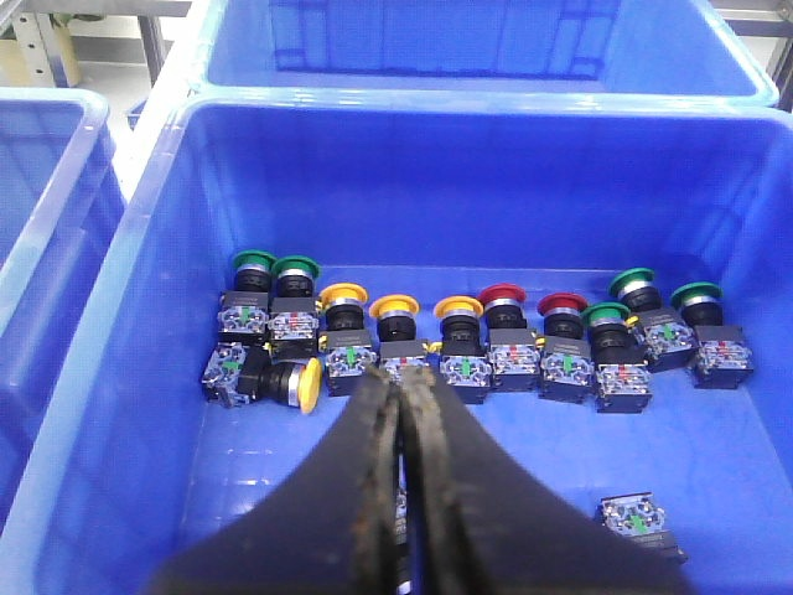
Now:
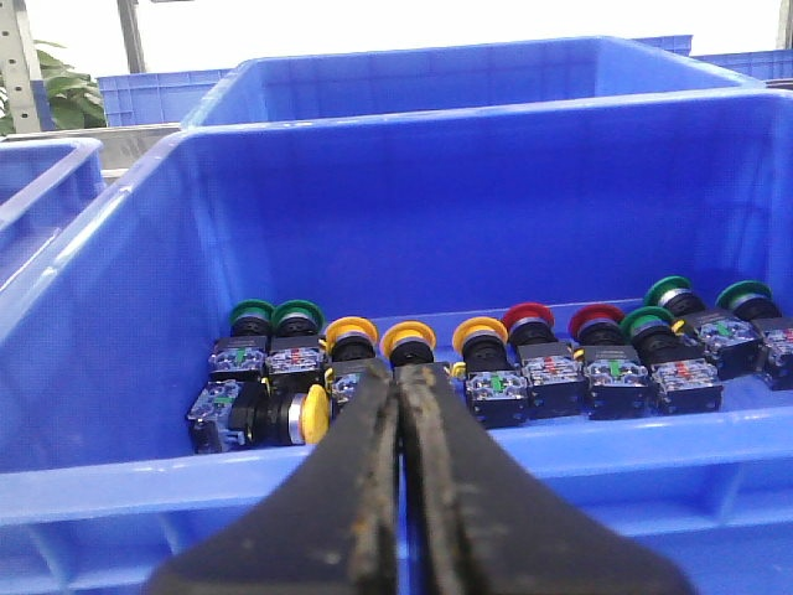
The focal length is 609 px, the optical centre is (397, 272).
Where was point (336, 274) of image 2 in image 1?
[334, 230]
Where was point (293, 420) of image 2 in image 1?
[291, 389]
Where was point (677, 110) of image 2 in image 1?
[682, 126]
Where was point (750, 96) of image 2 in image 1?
[756, 119]
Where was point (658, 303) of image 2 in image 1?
[620, 292]
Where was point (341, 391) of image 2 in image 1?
[333, 363]
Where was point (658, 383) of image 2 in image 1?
[600, 383]
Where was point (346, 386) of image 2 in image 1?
[337, 358]
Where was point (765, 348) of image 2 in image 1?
[698, 356]
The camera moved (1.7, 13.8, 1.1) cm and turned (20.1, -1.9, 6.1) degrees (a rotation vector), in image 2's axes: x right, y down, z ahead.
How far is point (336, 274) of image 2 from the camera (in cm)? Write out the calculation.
Match in image 1: (334, 230)
Lens distortion: small
Without the rotation = (334, 230) rotated by (-20.1, 1.9, -6.1) degrees = (360, 454)
Shift in y = 454 − 274 = 180 px
Pixels from centre = 454 − 272 = 182 px
Depth = (focal length × move down − pixels from centre × move ahead) / shift = (609 × 13.8 − 182 × 1.1) / 180 = (8404.2 − 200.2) / 180 = 8204 / 180 = 45.6 cm
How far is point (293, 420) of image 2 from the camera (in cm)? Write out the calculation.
Match in image 1: (291, 389)
Lens distortion: small
Without the rotation = (291, 389) rotated by (-20.1, 1.9, -6.1) degrees = (325, 648)
Shift in y = 648 − 420 = 228 px
Pixels from centre = 648 − 272 = 376 px
Depth = (focal length × move down − pixels from centre × move ahead) / shift = (609 × 13.8 − 376 × 1.1) / 228 = (8404.2 − 413.6) / 228 = 7990.6 / 228 = 35.0 cm
